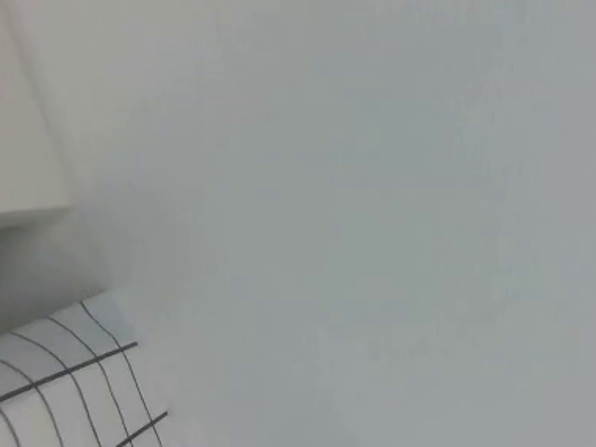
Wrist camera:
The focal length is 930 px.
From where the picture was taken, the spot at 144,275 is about 23.3 inches away.
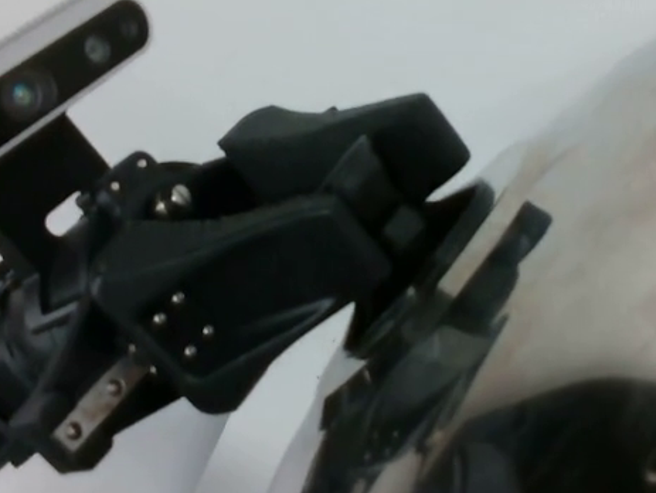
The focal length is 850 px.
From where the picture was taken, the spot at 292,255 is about 7.5 inches away.
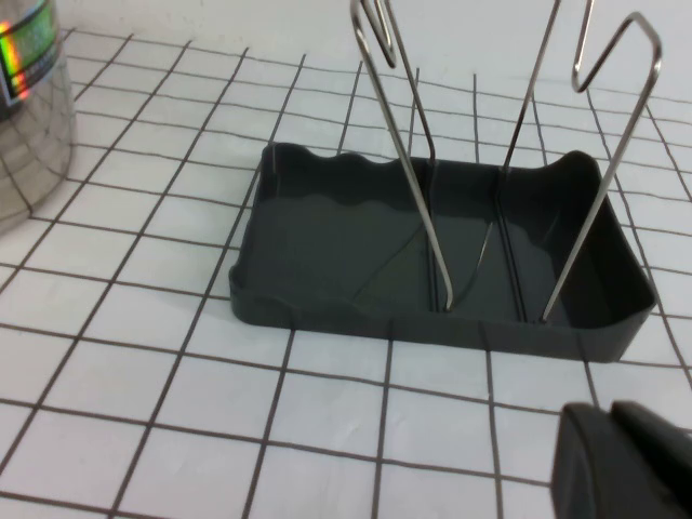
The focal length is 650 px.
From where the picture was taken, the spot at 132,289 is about 13.5 inches away.
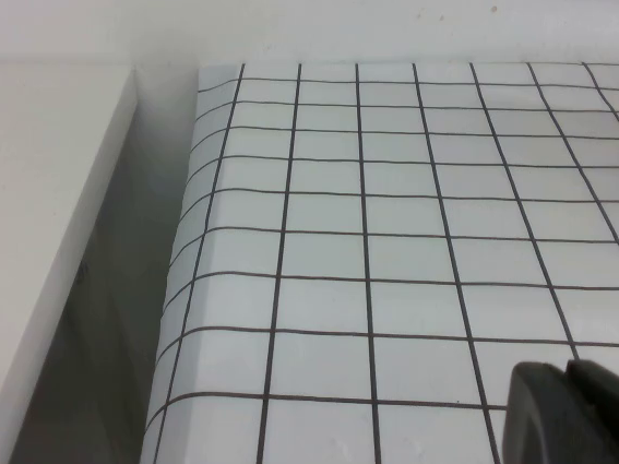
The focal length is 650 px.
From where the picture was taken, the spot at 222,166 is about 17.3 inches away.
